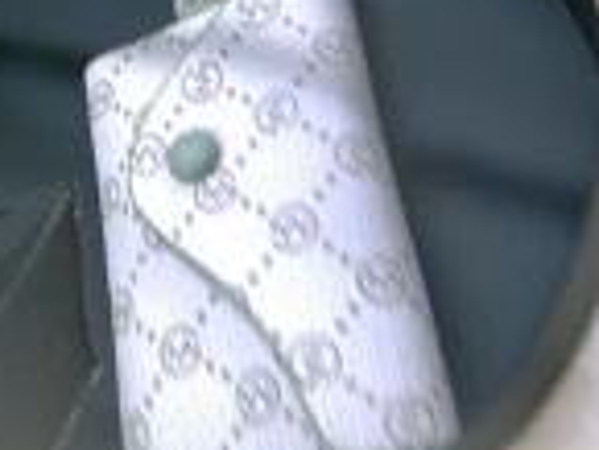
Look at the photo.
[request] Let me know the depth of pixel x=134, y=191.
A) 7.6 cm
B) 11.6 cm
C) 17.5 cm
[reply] C
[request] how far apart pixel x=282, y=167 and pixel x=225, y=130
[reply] 1.5 cm
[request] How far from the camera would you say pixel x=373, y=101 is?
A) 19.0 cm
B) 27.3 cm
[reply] A
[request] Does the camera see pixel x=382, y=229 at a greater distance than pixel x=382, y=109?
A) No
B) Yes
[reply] A
